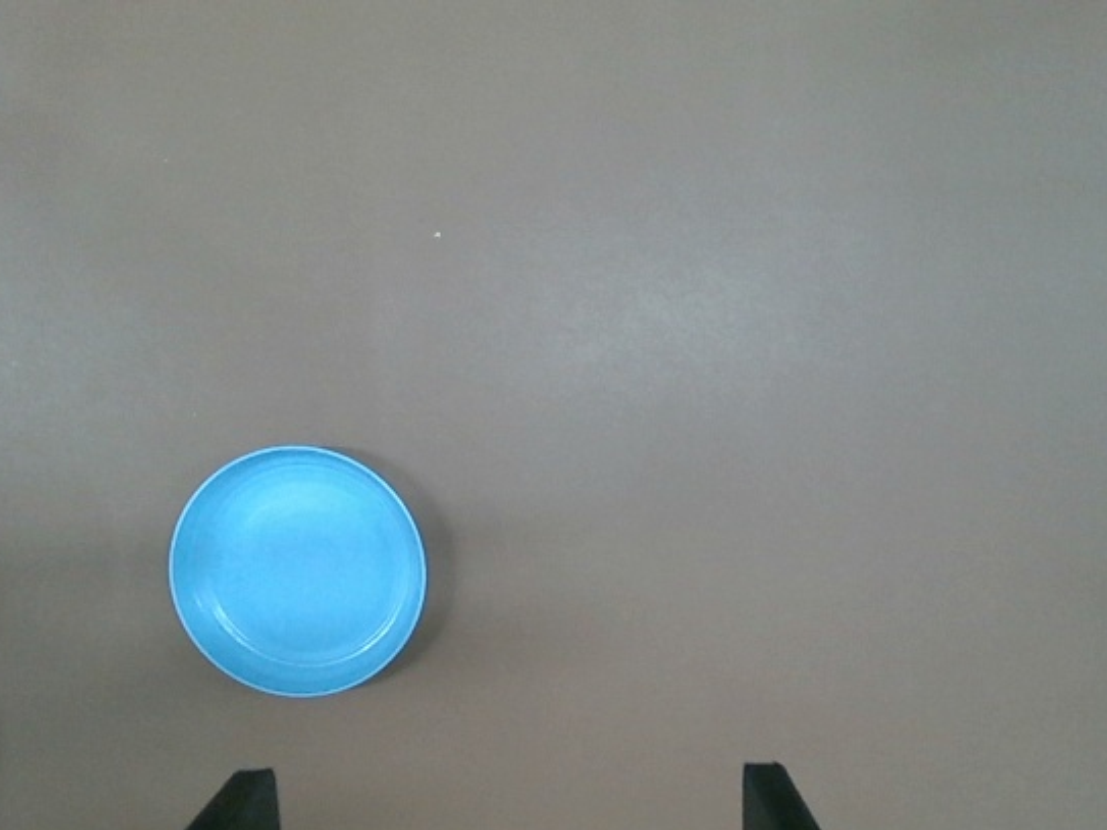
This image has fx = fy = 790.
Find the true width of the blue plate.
about 19.8 centimeters
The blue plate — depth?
about 62.5 centimeters
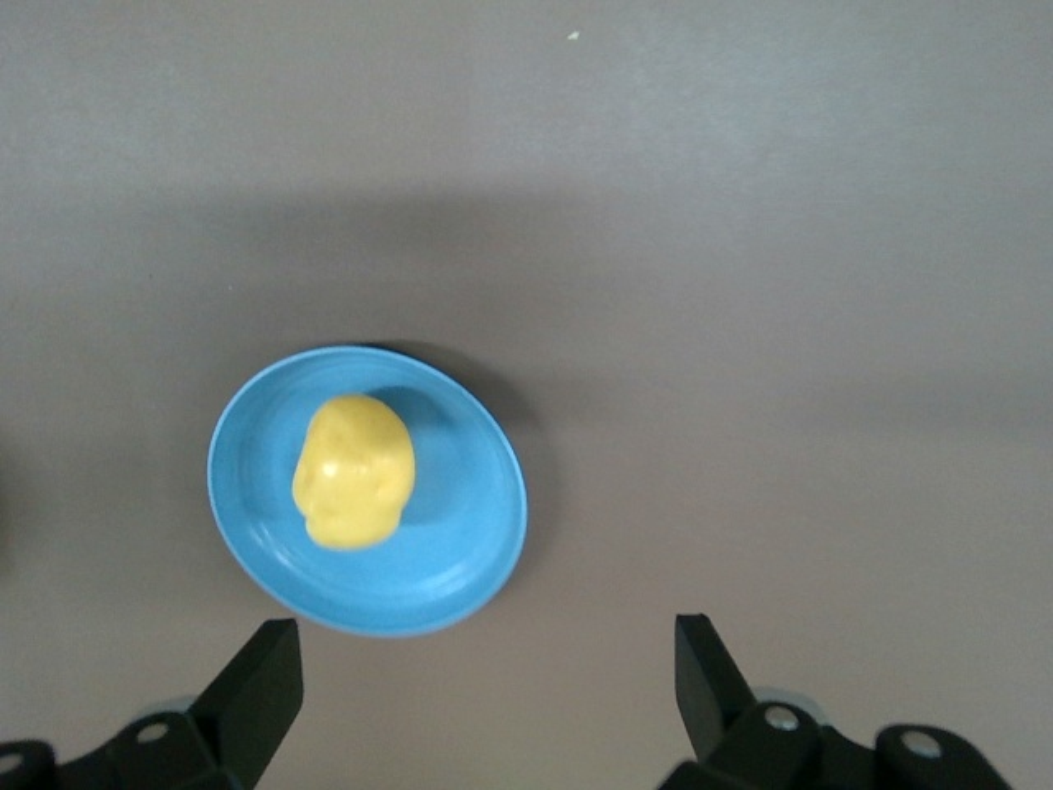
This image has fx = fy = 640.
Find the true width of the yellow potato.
about 6.6 centimeters
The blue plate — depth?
about 41.5 centimeters
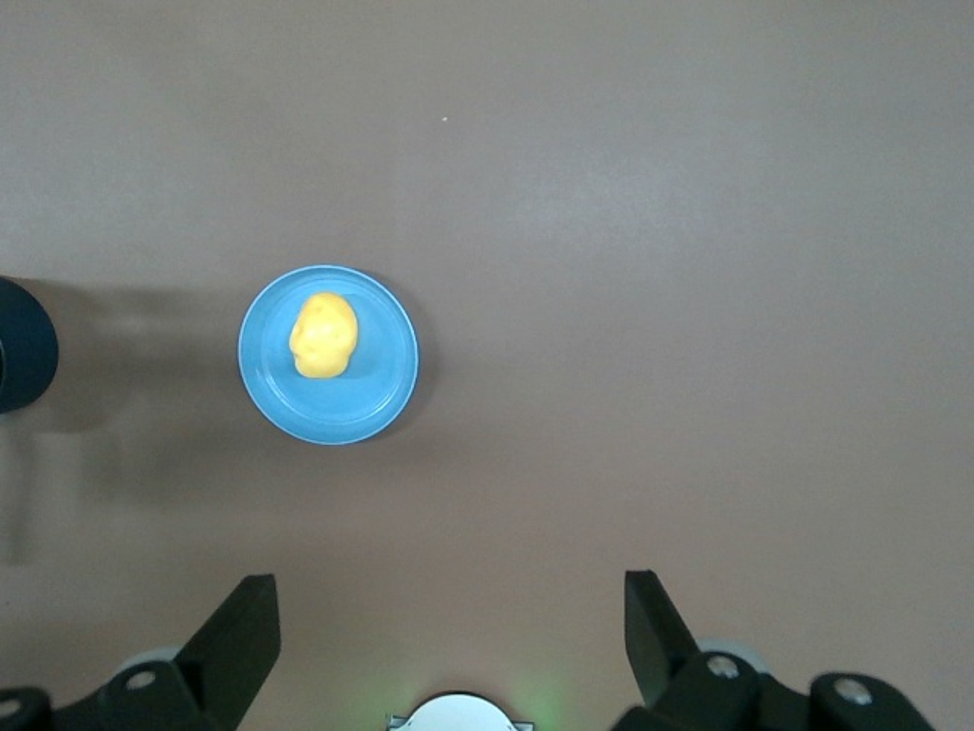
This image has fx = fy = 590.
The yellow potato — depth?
about 61.1 centimeters
